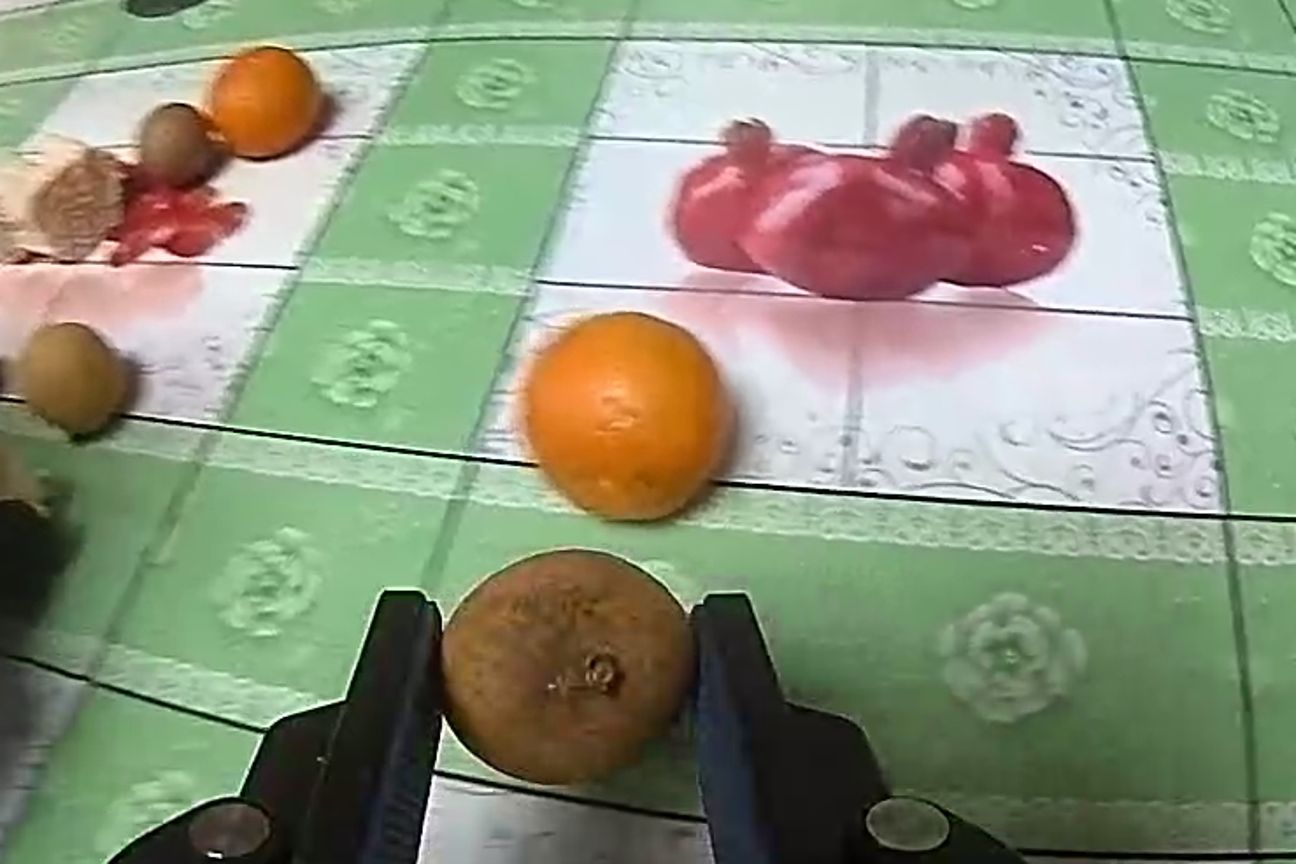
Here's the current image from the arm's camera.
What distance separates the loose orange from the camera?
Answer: 16.4 centimeters
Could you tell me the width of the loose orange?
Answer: 3.3 centimeters
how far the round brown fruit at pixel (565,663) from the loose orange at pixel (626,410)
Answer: 6.1 centimeters
